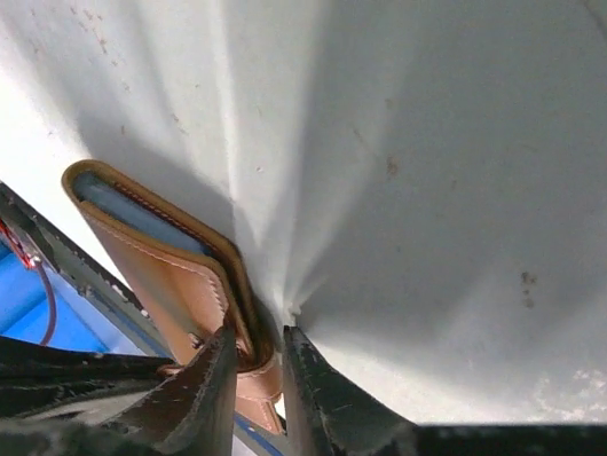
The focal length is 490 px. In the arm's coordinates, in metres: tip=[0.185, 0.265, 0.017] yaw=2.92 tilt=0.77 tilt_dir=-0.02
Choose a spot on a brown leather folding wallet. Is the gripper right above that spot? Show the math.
Brown leather folding wallet: pixel (176, 260)
Spot straight below the gripper: (274, 318)
Offset right in the picture ≈ -0.024 m
Offset up in the picture ≈ 0.024 m
Picture right, in the arm's axes = (cos(yaw), sin(yaw)) = (cos(2.92), sin(2.92)) = (-0.976, 0.220)
Picture up, in the arm's axes = (-sin(yaw), cos(yaw)) = (-0.220, -0.976)
Move = offset right * picture right + offset up * picture up = -0.024 * (-0.976, 0.220) + 0.024 * (-0.220, -0.976) = (0.018, -0.029) m
New position = tip + move = (0.185, 0.265) + (0.018, -0.029) = (0.203, 0.236) m
Distance to move = sqrt(0.018^2 + (-0.029)^2) = 0.034 m
Lined up (within 0.02 m)? 0.034 >= 0.02, so no
